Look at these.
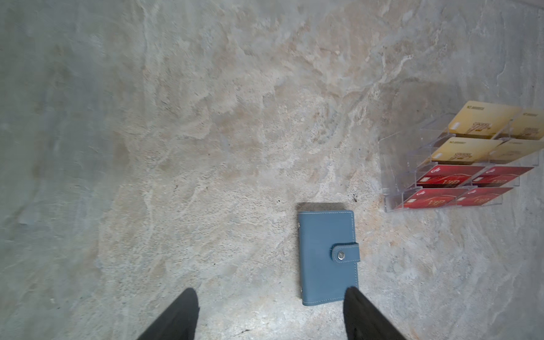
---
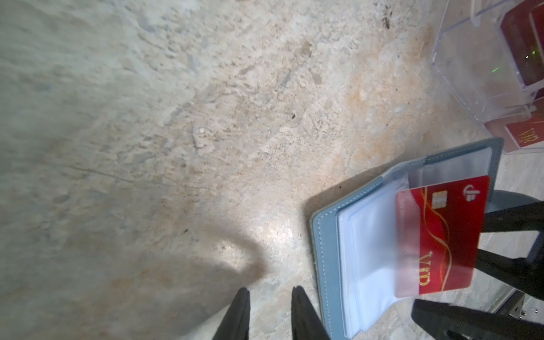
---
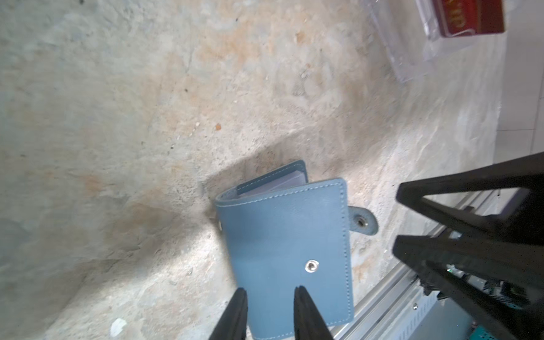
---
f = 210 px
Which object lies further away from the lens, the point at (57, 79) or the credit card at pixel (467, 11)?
The credit card at pixel (467, 11)

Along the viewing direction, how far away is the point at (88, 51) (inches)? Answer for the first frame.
9.3 in

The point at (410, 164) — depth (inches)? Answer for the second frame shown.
5.5 in

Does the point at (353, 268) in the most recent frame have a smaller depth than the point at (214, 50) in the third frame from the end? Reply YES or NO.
YES

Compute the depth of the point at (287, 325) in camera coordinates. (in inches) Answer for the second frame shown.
4.5 in

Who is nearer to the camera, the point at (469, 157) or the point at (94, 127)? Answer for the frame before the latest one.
The point at (94, 127)

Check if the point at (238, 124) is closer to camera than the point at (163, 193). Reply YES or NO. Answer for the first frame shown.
NO

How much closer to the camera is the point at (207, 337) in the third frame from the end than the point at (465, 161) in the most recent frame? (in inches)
6.3 in

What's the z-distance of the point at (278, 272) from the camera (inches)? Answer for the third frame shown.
5.0 in

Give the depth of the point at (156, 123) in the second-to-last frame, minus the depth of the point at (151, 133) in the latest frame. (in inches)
-1.4 in

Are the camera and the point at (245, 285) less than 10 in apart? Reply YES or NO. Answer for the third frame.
YES

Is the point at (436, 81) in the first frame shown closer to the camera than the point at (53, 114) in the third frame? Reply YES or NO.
NO

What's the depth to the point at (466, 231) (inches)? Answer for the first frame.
13.5 in

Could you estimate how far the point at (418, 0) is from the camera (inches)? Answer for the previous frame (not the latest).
5.2 in

